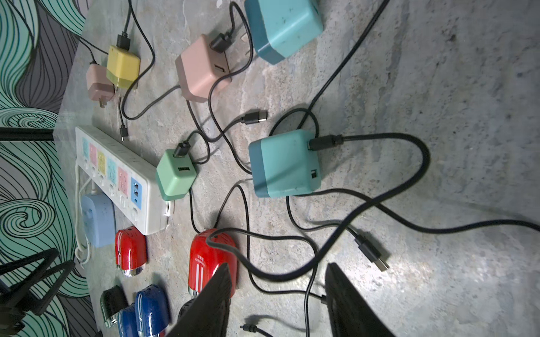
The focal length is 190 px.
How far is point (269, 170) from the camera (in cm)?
13.2
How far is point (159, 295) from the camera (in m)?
0.291
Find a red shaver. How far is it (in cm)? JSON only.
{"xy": [130, 242], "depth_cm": 30.2}
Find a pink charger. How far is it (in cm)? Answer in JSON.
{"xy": [201, 65], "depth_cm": 16.9}
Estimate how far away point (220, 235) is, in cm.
19.9
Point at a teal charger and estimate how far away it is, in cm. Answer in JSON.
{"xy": [285, 169], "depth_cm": 12.7}
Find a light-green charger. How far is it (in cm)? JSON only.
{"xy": [177, 173], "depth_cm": 20.5}
